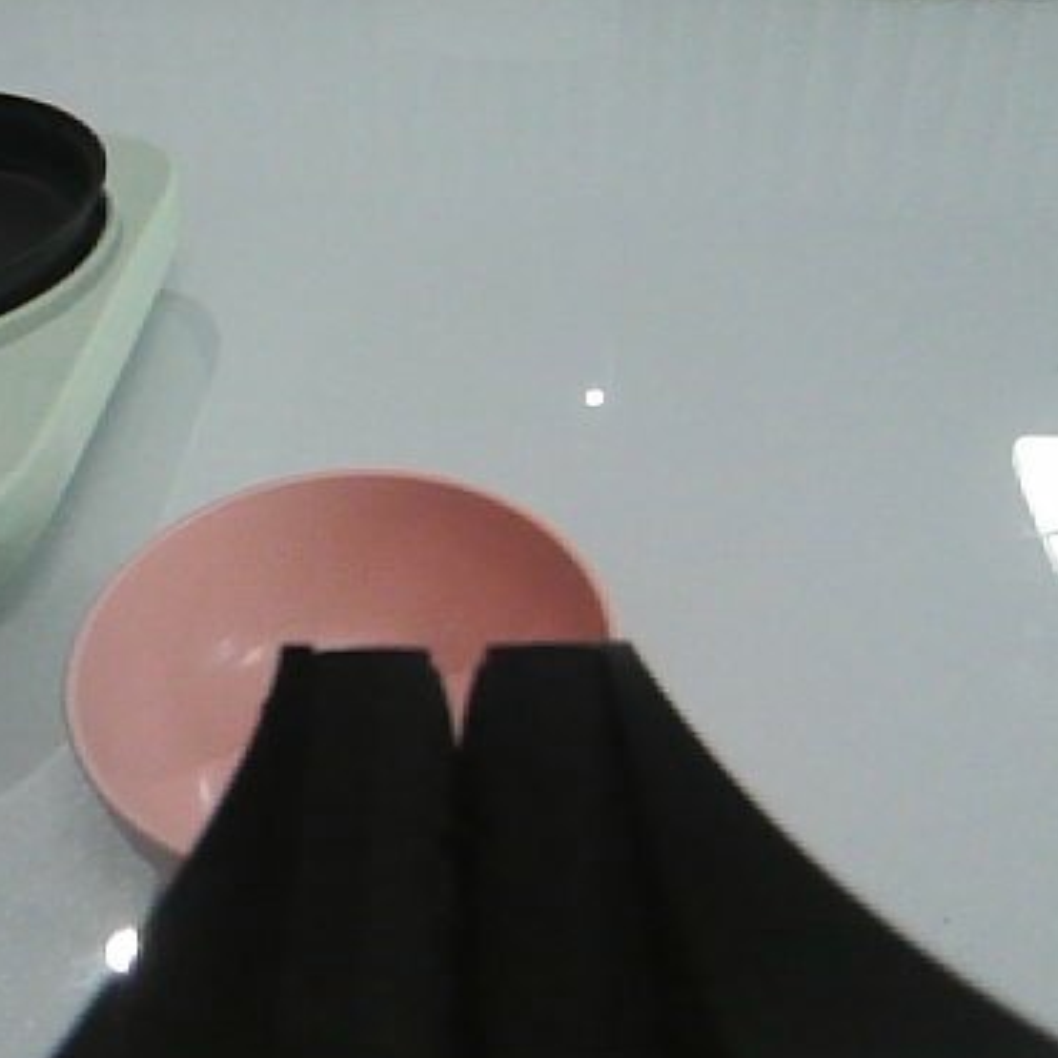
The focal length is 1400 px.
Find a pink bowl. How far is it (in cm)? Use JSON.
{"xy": [347, 559], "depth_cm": 40.4}
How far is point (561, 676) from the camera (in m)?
0.108
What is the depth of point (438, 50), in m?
0.805
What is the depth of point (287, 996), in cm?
7.3
